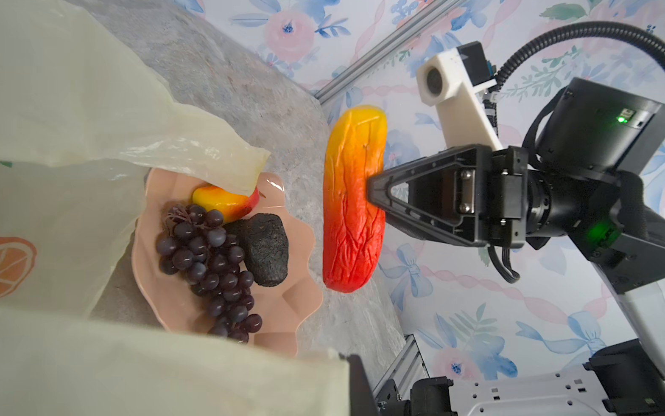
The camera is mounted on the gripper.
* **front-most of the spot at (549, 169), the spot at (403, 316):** The spot at (549, 169)
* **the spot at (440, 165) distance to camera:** 18.4 cm
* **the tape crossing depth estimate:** No tape crossing in view
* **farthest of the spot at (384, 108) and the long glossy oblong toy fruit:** The spot at (384, 108)
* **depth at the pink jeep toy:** Pink jeep toy not found
